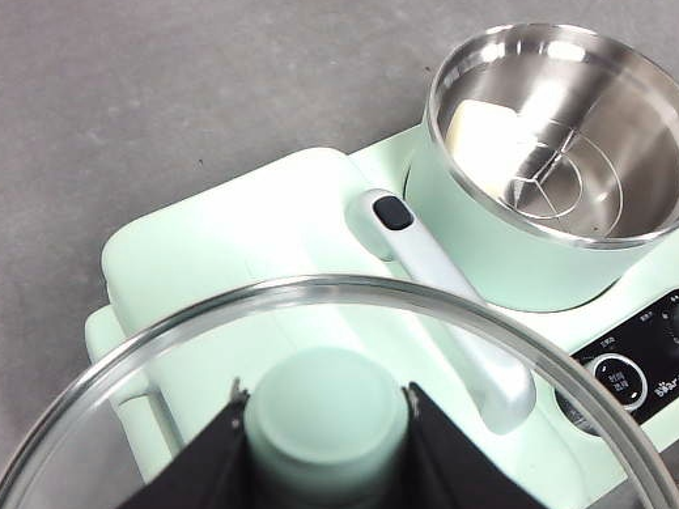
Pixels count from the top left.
Q: How far away does the steamer near (514, 258) sit from the point where this was shot?
A: about 32.2 centimetres
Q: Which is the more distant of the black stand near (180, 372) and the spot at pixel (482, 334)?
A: no black stand visible
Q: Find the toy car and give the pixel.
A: not visible
